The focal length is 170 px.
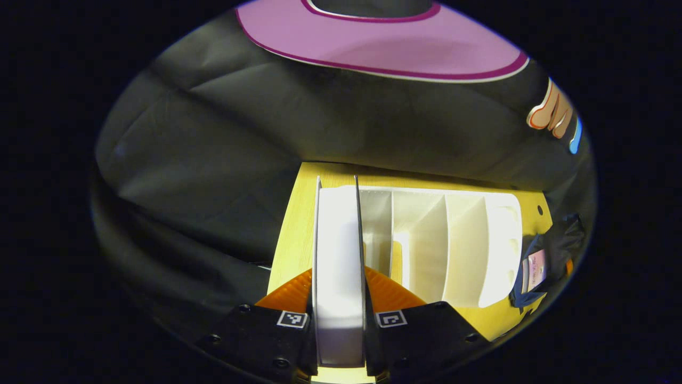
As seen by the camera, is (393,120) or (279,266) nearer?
(393,120)

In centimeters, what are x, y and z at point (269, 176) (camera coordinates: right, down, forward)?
(-17.7, -5.2, 39.5)

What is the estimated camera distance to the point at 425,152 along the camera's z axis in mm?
285

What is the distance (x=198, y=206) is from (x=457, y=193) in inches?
20.83

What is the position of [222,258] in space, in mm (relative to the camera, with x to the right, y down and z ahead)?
(-360, 218, 395)

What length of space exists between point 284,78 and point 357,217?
203mm

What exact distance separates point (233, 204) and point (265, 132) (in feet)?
0.79

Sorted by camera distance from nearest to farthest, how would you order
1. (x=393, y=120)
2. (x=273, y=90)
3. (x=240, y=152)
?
1. (x=273, y=90)
2. (x=393, y=120)
3. (x=240, y=152)

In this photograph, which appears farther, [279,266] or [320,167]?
[320,167]

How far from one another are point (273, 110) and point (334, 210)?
19.9 cm

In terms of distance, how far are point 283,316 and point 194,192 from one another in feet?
1.20

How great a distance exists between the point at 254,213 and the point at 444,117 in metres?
0.51

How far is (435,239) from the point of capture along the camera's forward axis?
243mm

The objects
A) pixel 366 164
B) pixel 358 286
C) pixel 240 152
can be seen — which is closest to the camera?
pixel 358 286

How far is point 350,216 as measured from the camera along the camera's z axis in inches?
5.36

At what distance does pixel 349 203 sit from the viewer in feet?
0.47

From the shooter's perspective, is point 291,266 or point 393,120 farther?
point 291,266

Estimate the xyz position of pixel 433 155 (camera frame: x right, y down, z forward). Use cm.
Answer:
(18.0, -8.8, 29.0)

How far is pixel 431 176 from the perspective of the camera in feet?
1.39

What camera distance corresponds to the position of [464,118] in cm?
17.9

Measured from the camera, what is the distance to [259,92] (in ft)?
0.56

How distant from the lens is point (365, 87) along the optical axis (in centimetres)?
16.8

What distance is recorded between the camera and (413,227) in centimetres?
33.1
